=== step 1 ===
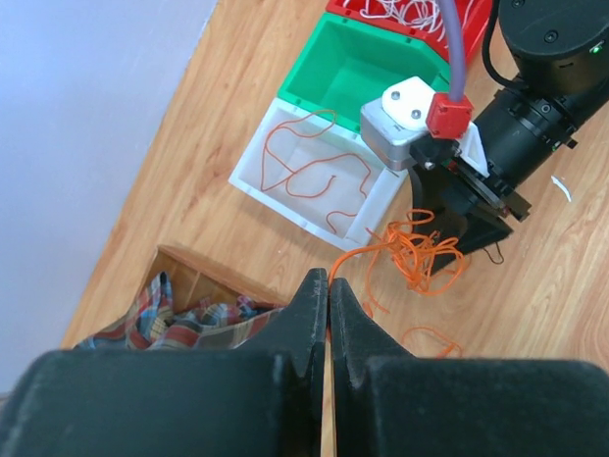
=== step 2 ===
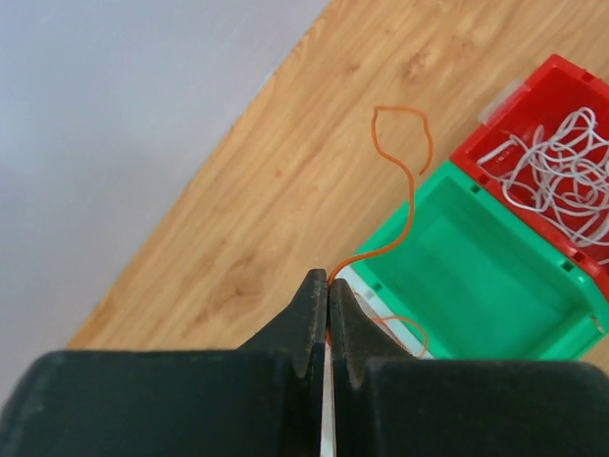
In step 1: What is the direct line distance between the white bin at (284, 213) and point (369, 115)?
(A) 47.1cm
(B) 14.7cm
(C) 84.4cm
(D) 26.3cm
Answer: D
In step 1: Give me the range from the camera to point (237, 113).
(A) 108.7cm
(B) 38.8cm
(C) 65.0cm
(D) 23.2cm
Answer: C
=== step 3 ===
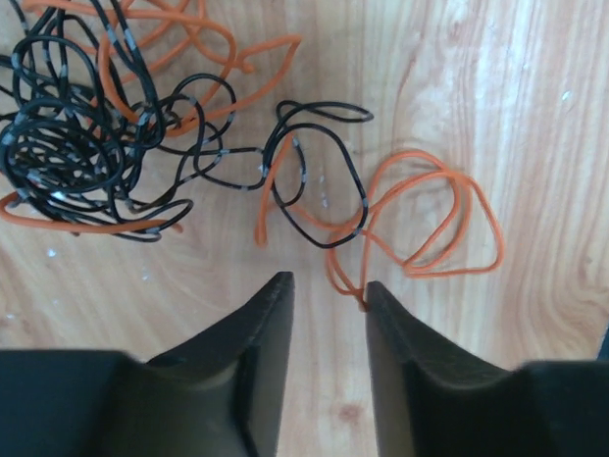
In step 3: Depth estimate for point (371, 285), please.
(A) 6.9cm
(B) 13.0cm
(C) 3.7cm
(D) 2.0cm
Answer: B
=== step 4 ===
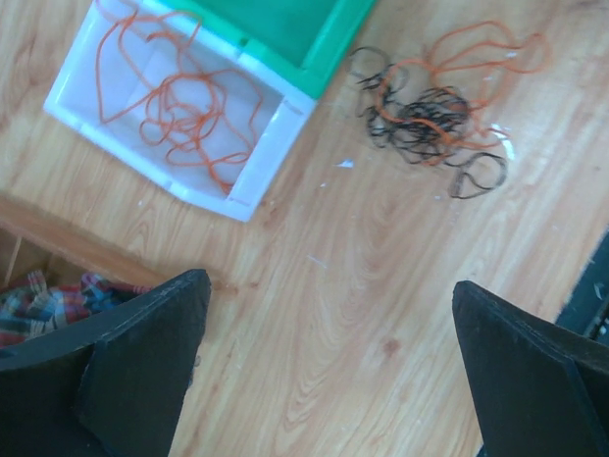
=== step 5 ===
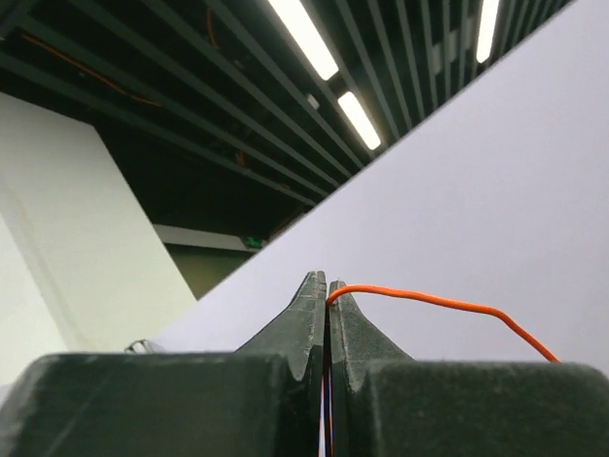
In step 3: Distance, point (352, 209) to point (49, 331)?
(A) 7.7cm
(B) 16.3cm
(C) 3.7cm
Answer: B
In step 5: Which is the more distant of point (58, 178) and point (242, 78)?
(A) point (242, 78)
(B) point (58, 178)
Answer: A
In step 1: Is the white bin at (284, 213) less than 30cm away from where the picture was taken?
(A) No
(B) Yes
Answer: A
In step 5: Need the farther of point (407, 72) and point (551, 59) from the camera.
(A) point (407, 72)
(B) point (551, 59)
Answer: A
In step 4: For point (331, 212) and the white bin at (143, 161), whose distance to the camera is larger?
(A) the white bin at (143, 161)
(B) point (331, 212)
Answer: B
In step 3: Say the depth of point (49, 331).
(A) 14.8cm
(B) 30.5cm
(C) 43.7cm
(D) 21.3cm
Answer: D
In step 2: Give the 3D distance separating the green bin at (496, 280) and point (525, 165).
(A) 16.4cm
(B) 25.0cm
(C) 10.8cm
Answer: C
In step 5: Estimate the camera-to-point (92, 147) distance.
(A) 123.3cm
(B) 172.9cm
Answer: B
